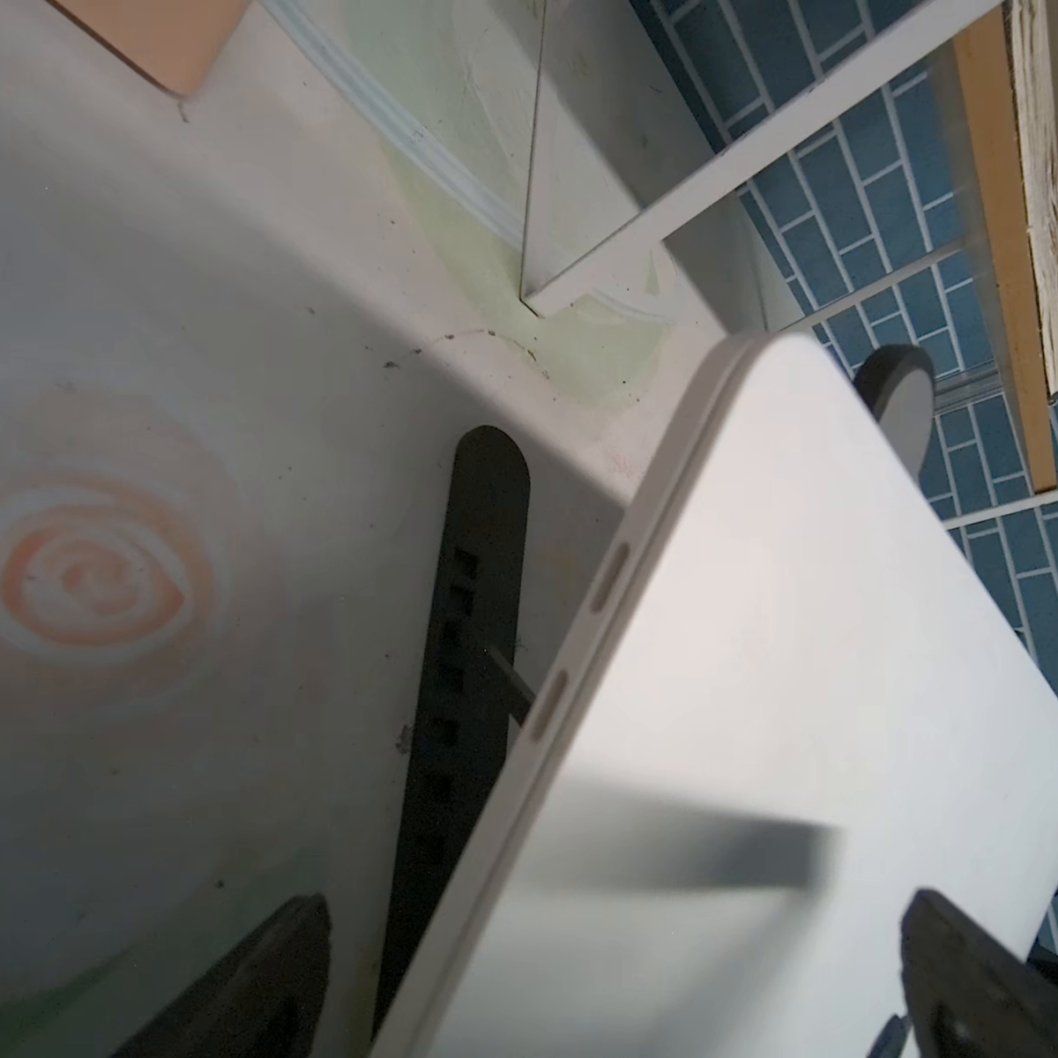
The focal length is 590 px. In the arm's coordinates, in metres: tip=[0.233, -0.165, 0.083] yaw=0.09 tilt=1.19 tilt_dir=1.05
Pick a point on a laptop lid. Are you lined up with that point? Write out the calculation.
Laptop lid: at (792, 687)
Spot straight below the gripper: (366, 871)
Error right in the picture ~ -0.002 m
Error up in the picture ~ 0.026 m
Picture right, in the arm's axes = (cos(yaw), sin(yaw)) = (cos(0.09), sin(0.09)) = (0.996, 0.090)
Picture up, in the arm's axes = (-sin(yaw), cos(yaw)) = (-0.090, 0.996)
Move = error right * picture right + error up * picture up = -0.002 * (0.996, 0.090) + 0.026 * (-0.090, 0.996) = (-0.004, 0.026) m
New position = tip + move = (0.233, -0.165) + (-0.004, 0.026) = (0.229, -0.139) m
Length of the move = sqrt((-0.004)**2 + 0.026**2) = 0.026 m
Lined up (within 0.02 m)? 0.026 >= 0.02, so no
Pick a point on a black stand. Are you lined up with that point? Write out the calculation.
Black stand: at (467, 594)
Spot straight below the gripper: (366, 871)
Error right in the picture ~ 0.016 m
Error up in the picture ~ 0.064 m
Picture right, in the arm's axes = (cos(yaw), sin(yaw)) = (cos(0.09), sin(0.09)) = (0.996, 0.090)
Picture up, in the arm's axes = (-sin(yaw), cos(yaw)) = (-0.090, 0.996)
Move = error right * picture right + error up * picture up = 0.016 * (0.996, 0.090) + 0.064 * (-0.090, 0.996) = (0.010, 0.065) m
New position = tip + move = (0.233, -0.165) + (0.010, 0.065) = (0.243, -0.100) m
Length of the move = sqrt(0.010**2 + 0.065**2) = 0.066 m
Lined up (within 0.02 m)? 0.066 >= 0.02, so no
